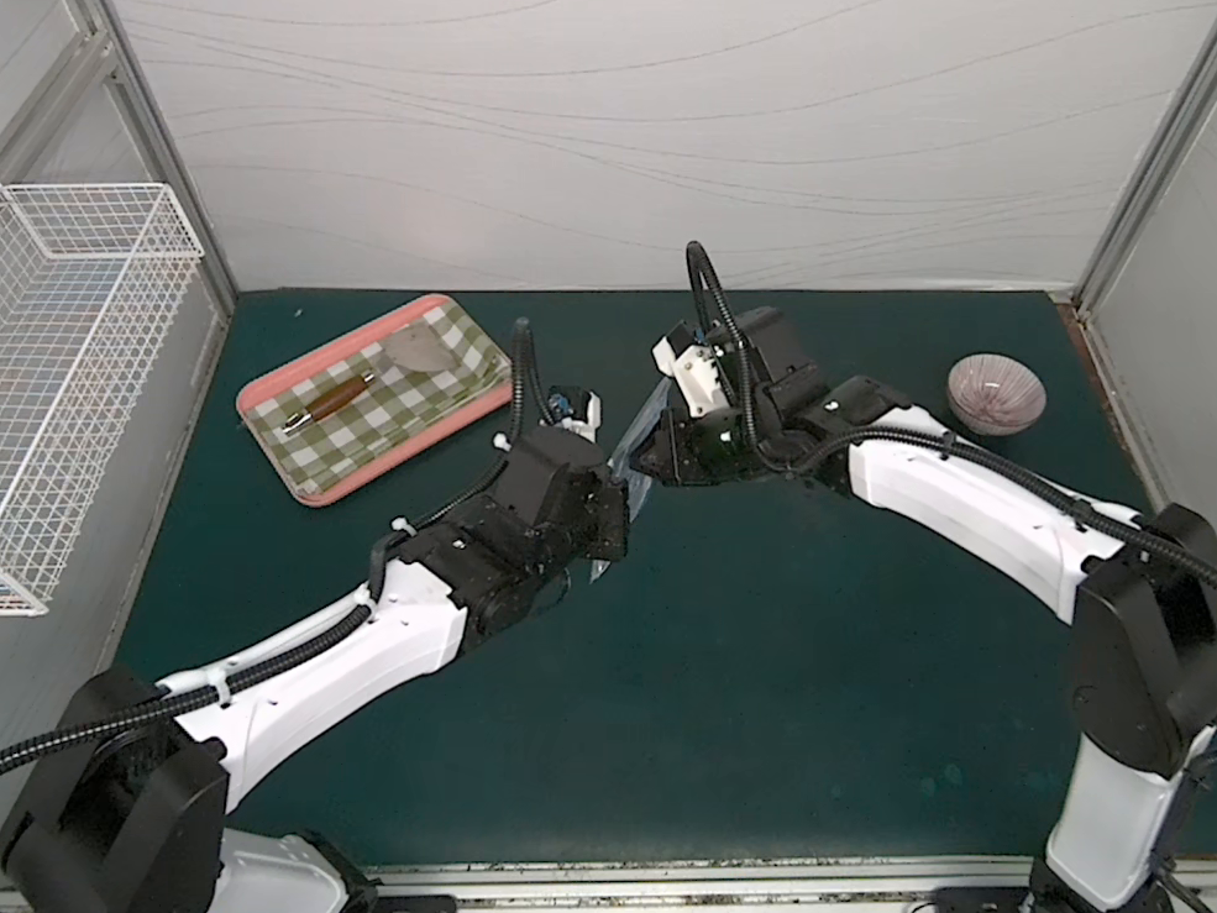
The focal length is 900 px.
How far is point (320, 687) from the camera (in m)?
0.492
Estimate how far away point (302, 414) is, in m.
1.079
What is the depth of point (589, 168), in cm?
112.3
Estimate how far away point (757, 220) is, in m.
1.190
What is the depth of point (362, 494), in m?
1.028
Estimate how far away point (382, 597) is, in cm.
55.1
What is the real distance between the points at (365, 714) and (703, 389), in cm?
40.5
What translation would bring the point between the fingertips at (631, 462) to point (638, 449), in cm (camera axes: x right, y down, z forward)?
0.6, -1.5, -2.2
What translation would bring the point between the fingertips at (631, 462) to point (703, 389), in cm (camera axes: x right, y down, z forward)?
6.5, -7.0, -4.9
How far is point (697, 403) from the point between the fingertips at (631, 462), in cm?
11.0
